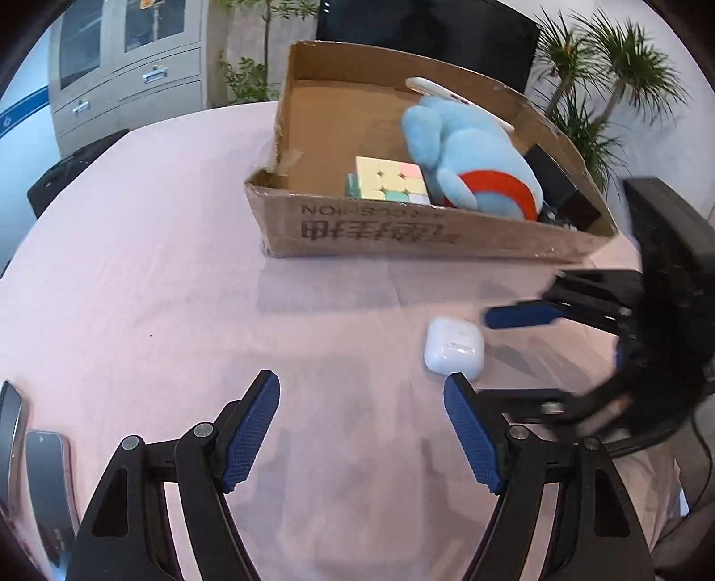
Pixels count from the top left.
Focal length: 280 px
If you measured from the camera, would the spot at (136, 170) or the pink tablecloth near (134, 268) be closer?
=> The pink tablecloth near (134, 268).
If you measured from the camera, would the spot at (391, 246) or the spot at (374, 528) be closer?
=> The spot at (374, 528).
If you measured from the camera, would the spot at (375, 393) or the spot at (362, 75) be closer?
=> The spot at (375, 393).
